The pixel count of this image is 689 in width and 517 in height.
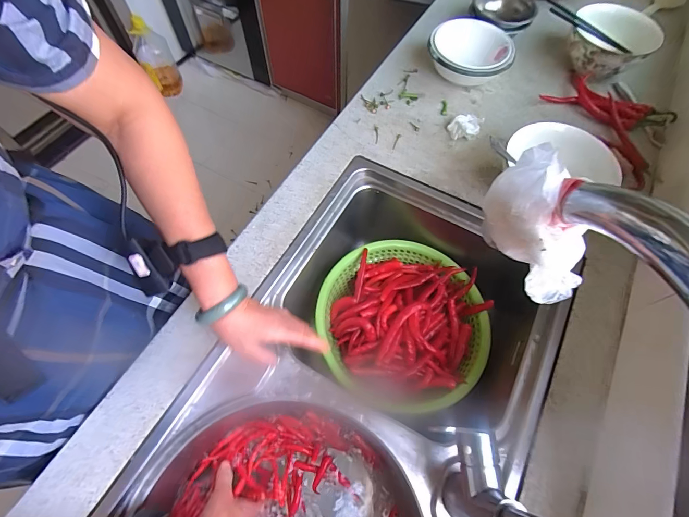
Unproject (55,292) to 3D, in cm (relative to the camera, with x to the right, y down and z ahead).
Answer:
(-28.4, 3.4, 33.9)

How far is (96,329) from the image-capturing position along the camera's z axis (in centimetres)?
39.8

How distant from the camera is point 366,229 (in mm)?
774

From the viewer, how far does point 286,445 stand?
1.778ft

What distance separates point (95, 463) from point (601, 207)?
0.57m

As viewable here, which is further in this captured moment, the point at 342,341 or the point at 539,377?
the point at 342,341

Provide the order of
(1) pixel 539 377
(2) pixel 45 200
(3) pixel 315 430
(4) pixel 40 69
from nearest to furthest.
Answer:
(4) pixel 40 69
(2) pixel 45 200
(1) pixel 539 377
(3) pixel 315 430

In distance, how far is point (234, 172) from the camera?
5.358 feet

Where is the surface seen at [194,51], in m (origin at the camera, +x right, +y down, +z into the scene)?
(-0.893, -1.234, 2.051)

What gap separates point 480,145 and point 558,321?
13.76 inches

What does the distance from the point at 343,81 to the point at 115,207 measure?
53.33 inches

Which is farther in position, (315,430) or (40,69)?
(315,430)

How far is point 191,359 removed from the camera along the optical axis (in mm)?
480

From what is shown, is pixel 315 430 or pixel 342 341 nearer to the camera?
pixel 315 430

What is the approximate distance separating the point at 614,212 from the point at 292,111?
1875 mm

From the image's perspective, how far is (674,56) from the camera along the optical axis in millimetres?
798

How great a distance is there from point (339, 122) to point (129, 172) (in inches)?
17.32

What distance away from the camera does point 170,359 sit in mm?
478

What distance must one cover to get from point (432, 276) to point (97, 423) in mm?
563

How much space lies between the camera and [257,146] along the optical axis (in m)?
1.71

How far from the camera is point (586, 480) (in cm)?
41.2

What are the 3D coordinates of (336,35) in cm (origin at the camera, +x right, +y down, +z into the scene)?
(-3.0, -90.0, 138.7)

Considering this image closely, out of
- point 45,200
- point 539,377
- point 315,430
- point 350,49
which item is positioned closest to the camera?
point 45,200
